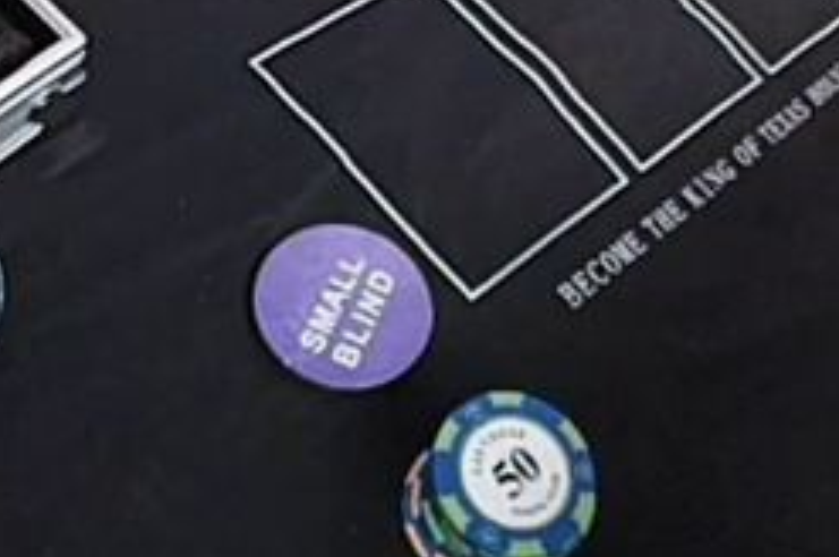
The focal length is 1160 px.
Set the gripper width for the purple disc at x=337, y=293: how wide is it? Use meters. A rough figure will do.
about 0.05 metres
